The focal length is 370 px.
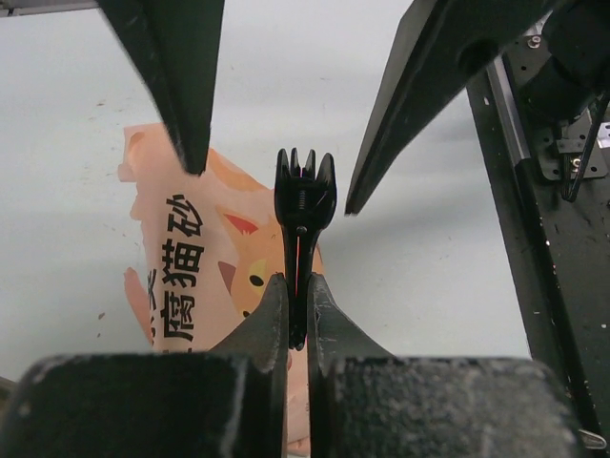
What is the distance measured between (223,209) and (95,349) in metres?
0.24

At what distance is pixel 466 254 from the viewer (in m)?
0.39

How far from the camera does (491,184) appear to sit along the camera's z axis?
416mm

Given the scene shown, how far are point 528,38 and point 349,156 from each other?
0.885 ft

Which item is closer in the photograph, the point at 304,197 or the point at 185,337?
the point at 304,197

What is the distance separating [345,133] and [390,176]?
7.6 centimetres

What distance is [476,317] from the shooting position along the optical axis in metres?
0.37

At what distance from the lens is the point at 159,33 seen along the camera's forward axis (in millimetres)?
94

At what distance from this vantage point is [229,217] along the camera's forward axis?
0.26 m

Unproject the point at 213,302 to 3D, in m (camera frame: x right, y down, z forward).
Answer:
(-0.063, 0.047, 0.246)

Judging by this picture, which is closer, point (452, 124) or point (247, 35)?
point (452, 124)

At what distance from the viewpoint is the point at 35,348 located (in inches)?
15.04

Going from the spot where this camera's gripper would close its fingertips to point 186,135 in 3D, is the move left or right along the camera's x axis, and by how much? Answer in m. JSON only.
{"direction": "left", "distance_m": 0.041}

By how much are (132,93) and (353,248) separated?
35.2cm

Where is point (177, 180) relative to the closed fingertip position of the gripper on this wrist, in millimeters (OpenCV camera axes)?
(-83, -51, 92)

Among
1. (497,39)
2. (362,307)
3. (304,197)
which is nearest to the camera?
(497,39)

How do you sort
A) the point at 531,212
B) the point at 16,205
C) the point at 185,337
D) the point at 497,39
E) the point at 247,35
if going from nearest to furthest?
the point at 497,39 → the point at 185,337 → the point at 531,212 → the point at 16,205 → the point at 247,35

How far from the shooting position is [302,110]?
0.46m

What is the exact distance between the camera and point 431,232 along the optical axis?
39.8 cm

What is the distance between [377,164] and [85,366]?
0.342 feet

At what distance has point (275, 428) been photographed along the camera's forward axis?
0.199 ft

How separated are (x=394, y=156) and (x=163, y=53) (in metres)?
0.07

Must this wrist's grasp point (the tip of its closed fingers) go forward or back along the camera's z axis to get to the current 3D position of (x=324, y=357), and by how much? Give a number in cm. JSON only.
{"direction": "back", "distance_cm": 7.7}

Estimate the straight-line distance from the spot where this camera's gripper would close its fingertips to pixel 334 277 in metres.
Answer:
0.24

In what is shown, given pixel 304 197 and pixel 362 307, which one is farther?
pixel 362 307

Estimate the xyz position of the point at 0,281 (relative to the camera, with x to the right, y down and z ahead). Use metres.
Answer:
(-0.341, 0.054, 0.409)

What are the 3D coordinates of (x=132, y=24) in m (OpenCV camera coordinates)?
(-0.043, -0.050, 0.089)
